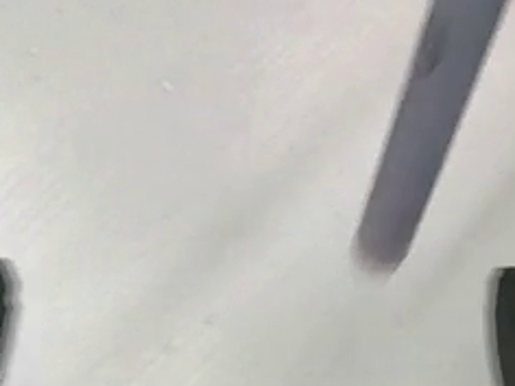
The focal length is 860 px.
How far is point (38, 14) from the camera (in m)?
0.31
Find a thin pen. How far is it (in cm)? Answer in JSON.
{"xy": [450, 53], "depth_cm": 13.7}
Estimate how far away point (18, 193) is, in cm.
30.1
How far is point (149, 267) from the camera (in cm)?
30.4
